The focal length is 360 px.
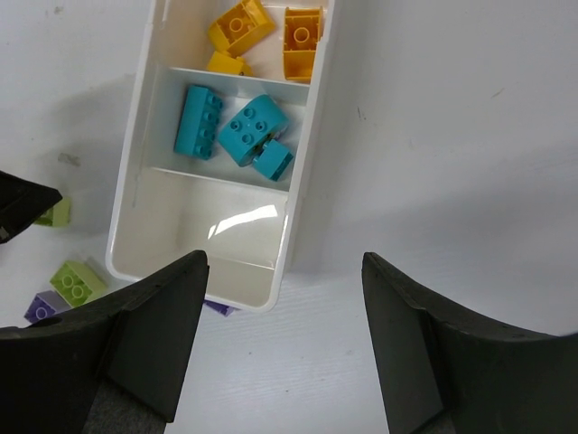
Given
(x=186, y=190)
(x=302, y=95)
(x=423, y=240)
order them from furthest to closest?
(x=186, y=190) → (x=423, y=240) → (x=302, y=95)

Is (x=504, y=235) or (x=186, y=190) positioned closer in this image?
(x=504, y=235)

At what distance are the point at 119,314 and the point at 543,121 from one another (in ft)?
1.176

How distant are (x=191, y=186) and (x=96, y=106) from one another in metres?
0.145

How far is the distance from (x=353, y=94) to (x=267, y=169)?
111mm

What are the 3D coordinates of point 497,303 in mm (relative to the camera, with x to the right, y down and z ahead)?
(179, 80, 315)

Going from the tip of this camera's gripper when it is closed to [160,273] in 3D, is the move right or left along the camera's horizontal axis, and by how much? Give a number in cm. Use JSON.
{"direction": "left", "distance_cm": 3.8}

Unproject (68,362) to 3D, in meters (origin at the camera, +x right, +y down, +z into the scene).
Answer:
(-0.039, 0.025, 0.060)

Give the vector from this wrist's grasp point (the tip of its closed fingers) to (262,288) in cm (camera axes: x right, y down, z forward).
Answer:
(-2.3, 4.3, 14.5)

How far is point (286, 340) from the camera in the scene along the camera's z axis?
13.73 inches

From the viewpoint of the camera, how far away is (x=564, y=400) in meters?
0.041

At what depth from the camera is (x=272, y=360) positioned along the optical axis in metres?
0.351

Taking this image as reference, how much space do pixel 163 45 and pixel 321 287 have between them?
25.2 cm

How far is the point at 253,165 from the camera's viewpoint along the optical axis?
0.347 m

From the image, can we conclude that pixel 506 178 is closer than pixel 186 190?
Yes

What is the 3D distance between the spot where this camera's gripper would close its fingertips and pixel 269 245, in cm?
20.0

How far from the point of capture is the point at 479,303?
31.8cm

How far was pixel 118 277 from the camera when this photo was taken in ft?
0.904

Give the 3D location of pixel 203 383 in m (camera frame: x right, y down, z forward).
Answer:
(-0.097, 0.175, 0.364)

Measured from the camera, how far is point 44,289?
39.6cm

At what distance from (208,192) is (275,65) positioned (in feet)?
0.465

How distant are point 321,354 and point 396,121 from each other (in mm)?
233

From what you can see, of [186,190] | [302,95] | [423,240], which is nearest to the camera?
[302,95]

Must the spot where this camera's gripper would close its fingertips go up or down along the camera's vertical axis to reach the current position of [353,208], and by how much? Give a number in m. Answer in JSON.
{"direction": "up", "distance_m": 0.025}

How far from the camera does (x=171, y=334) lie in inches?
4.21

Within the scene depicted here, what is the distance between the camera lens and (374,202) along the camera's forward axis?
0.333 metres

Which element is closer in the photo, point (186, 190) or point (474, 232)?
point (474, 232)
